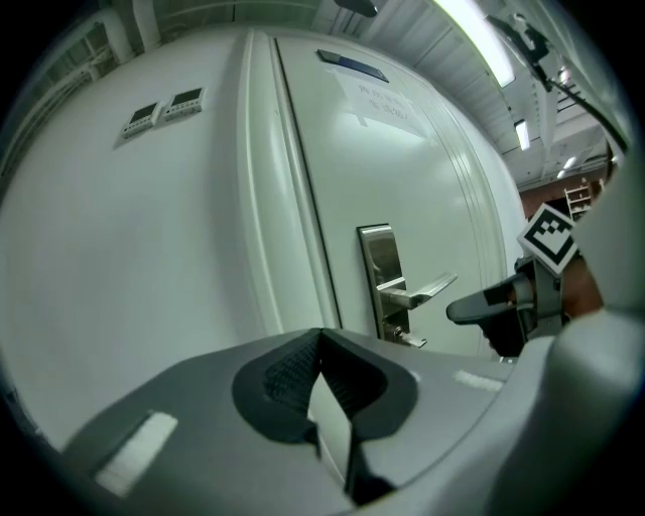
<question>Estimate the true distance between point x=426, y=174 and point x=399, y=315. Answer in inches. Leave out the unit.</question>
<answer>14.0</answer>
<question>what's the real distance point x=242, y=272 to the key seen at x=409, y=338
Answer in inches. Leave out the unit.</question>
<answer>11.6</answer>
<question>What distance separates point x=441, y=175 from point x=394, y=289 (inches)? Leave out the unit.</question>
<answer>15.7</answer>
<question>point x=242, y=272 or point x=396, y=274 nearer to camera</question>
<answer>point x=242, y=272</answer>
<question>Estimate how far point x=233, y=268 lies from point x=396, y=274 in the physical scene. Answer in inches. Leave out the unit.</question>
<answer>9.9</answer>
